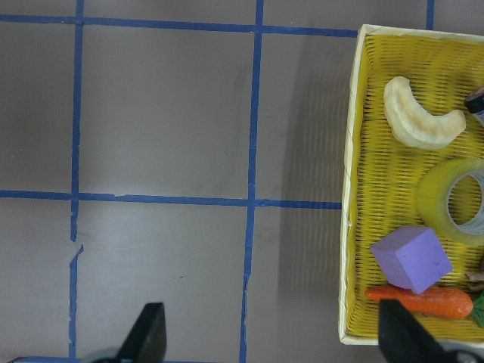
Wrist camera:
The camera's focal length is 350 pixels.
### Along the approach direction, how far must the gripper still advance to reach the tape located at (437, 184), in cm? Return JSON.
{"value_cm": 29.3}

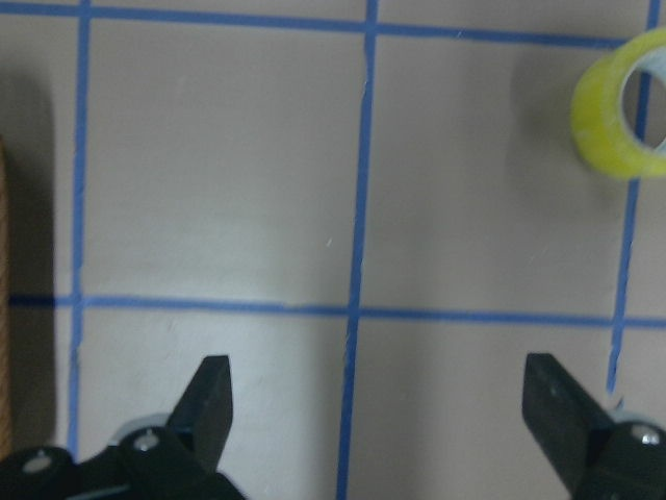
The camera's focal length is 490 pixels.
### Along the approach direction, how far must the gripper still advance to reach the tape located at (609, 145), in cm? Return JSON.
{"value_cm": 24.4}

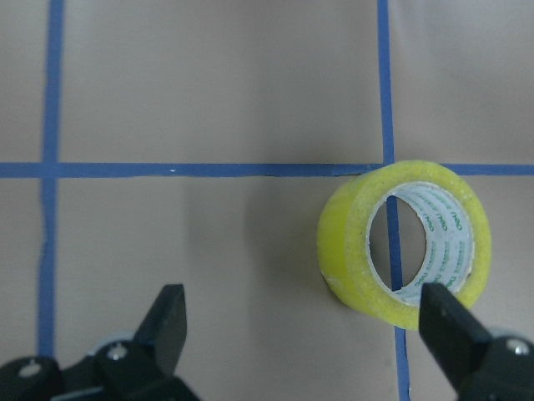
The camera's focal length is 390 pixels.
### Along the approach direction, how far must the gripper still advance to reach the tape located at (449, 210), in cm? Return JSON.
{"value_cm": 12.5}

